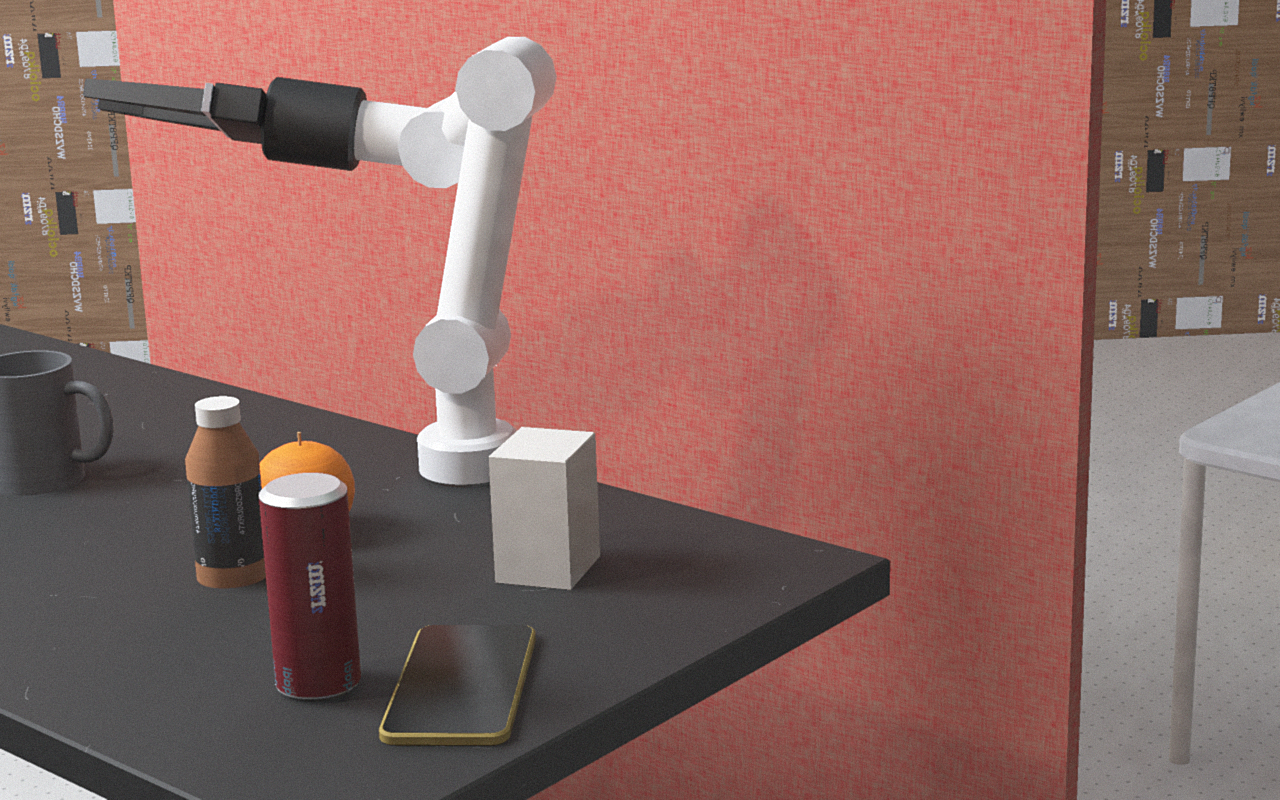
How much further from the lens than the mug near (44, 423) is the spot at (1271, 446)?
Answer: 1.04 m
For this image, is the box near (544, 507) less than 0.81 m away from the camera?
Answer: no
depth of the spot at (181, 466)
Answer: 1.76 m
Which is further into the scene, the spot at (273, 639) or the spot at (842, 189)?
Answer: the spot at (842, 189)
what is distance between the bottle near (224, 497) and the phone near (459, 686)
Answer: 0.26 m
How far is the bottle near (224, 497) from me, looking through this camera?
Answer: 1.49 m
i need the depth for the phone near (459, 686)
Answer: 1.32 m
